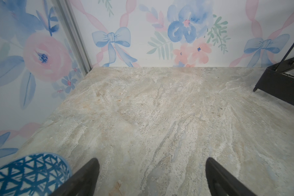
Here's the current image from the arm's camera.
The dark-blue bowl at pixel 30,171 is located 0.167m from the end effector's fingertips.
